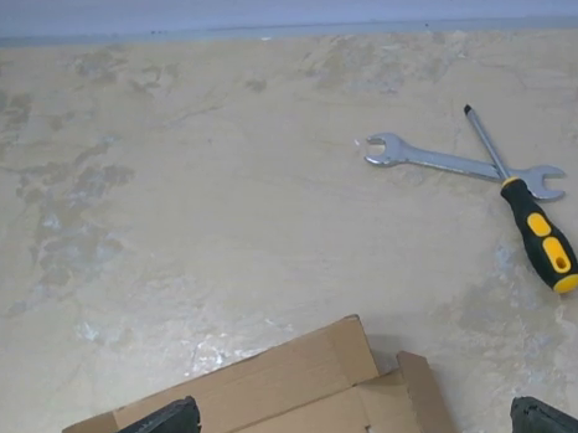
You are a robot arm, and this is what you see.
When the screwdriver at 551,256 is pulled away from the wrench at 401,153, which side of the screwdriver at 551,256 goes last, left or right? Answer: left
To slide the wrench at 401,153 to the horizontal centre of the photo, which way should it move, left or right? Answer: left
